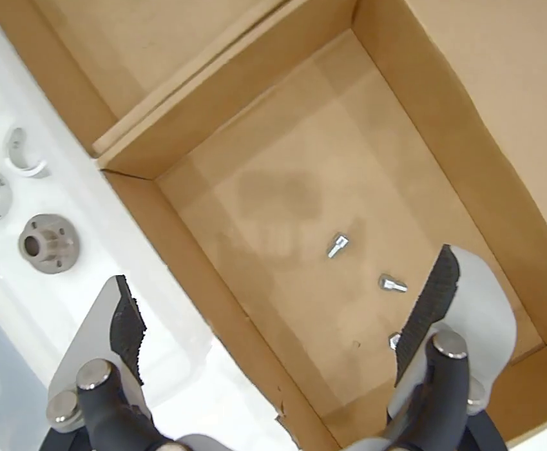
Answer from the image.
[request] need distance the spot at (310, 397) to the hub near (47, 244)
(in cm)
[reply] 26.7
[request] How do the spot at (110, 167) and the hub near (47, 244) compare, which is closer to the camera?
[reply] spot at (110, 167)
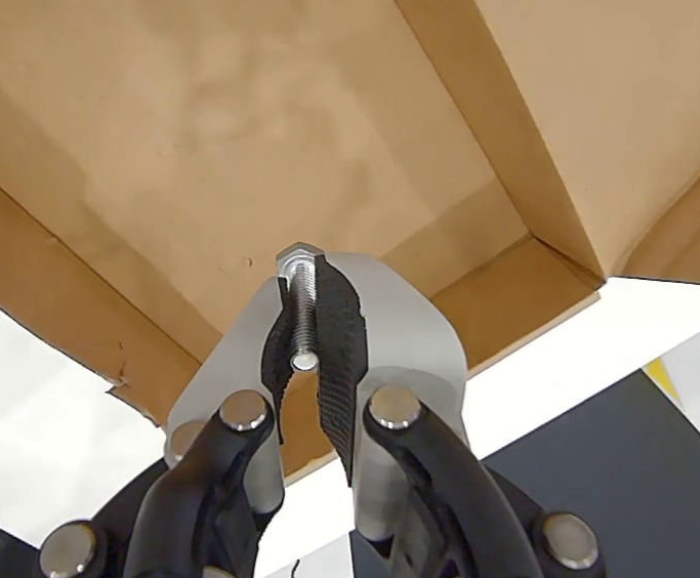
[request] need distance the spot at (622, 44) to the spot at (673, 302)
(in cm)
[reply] 19.0
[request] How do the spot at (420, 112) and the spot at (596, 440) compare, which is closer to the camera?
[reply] spot at (420, 112)
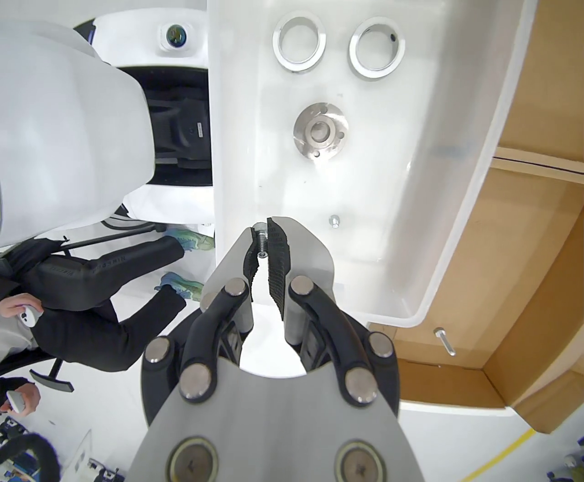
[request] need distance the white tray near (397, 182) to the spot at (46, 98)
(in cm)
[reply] 33.9
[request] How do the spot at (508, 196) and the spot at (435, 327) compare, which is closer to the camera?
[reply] spot at (508, 196)
